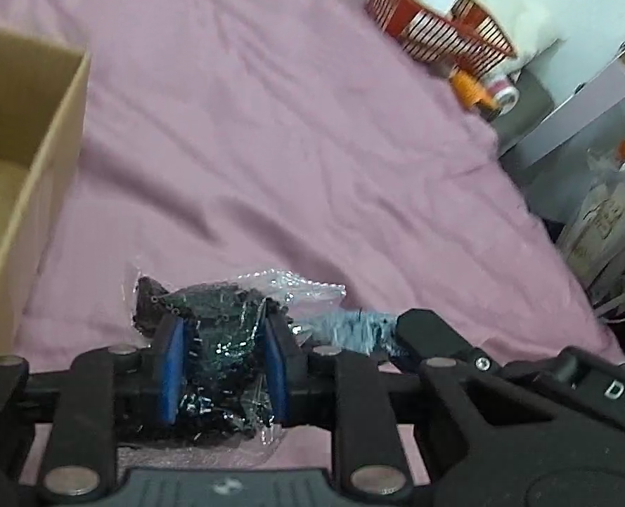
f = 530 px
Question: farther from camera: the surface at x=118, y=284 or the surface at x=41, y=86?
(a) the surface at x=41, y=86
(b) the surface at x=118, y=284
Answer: b

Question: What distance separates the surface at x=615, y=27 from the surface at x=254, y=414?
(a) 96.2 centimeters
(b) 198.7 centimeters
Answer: a

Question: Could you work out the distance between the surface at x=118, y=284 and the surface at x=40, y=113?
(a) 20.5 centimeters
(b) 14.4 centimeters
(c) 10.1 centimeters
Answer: c

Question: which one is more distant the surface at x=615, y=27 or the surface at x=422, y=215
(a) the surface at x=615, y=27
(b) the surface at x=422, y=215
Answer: a

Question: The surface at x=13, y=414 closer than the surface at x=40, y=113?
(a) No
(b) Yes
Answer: b

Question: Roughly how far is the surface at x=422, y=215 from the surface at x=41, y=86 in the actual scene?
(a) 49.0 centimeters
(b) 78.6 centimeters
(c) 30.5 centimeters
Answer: c

